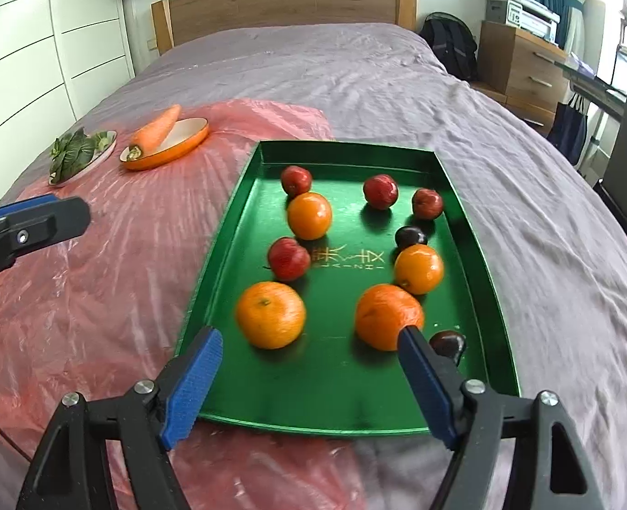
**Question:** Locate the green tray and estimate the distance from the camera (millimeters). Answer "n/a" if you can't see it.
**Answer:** [487, 286], 186 mm

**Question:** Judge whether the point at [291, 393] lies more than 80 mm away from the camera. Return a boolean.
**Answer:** True

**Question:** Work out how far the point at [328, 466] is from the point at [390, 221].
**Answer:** Approximately 219 mm

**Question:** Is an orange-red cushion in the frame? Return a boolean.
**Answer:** False

